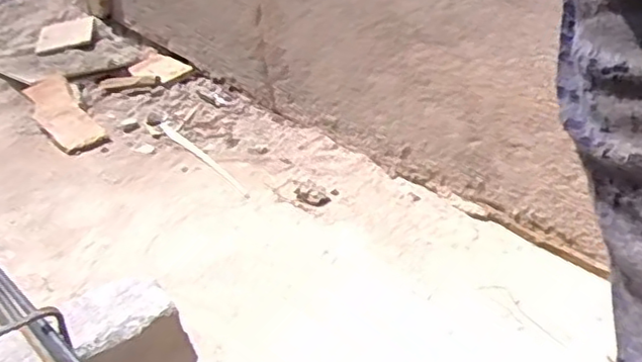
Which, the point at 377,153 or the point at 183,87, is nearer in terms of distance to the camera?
the point at 377,153

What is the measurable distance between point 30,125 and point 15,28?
20.65 inches

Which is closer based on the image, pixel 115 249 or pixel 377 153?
pixel 115 249

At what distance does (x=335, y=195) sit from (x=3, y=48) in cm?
92.9

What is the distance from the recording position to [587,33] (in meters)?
0.246

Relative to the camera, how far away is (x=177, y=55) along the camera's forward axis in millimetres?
1541

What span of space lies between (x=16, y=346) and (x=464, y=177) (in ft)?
2.236

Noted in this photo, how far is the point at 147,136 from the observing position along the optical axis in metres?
1.250

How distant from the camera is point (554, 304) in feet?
2.793

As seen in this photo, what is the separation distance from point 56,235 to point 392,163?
0.530m

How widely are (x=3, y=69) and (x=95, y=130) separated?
35.7 cm

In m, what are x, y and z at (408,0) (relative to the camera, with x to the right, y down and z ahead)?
(0.126, -0.259, 0.991)

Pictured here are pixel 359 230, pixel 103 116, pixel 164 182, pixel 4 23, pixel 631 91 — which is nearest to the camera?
pixel 631 91

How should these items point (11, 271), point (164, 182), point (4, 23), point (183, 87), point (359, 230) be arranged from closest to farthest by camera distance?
point (11, 271)
point (359, 230)
point (164, 182)
point (183, 87)
point (4, 23)

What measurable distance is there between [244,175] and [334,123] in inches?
7.46

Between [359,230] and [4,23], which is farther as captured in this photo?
[4,23]

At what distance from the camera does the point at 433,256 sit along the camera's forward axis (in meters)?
0.950

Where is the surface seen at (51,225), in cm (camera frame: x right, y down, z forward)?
(-39.4, 6.6, 99.9)

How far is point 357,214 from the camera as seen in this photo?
1.053 m

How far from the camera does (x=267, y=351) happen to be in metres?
0.806

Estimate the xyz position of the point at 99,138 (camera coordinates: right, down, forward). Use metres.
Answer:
(-0.396, -0.077, 1.227)

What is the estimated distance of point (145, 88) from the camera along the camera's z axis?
143.8 cm

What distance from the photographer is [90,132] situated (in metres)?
1.233
